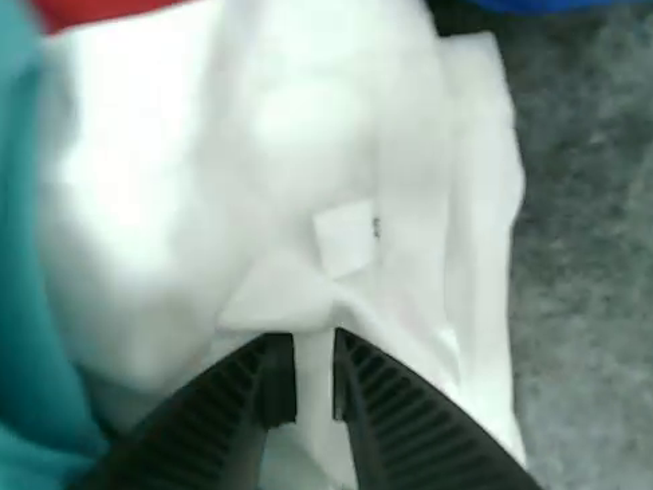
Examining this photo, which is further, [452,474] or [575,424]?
[575,424]

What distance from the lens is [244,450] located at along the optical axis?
100 mm

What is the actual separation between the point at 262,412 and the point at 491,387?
0.055 meters

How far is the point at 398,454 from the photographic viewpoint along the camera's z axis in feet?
0.305

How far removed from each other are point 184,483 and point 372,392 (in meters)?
0.036

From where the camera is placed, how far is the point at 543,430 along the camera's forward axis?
0.147 metres

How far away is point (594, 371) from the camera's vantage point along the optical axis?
143 millimetres

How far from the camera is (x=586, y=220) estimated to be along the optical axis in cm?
13.6

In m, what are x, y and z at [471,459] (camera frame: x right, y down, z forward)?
(0.022, 0.032, 0.090)

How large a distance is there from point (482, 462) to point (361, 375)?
1.17 inches

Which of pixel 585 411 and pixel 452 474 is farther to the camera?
pixel 585 411

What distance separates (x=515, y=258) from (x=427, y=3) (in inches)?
2.36

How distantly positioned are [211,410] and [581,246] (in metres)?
0.089

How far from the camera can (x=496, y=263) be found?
13.3 cm

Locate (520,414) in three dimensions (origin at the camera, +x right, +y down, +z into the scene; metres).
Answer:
(0.047, 0.041, 0.147)

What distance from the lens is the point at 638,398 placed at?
143mm

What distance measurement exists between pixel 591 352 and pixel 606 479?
3.3 cm

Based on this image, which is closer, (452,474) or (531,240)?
(452,474)

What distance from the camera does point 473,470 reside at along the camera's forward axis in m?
0.088

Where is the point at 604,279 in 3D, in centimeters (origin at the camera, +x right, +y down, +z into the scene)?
(6.3, 0.8, 13.8)

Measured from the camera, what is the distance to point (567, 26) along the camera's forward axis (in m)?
0.129
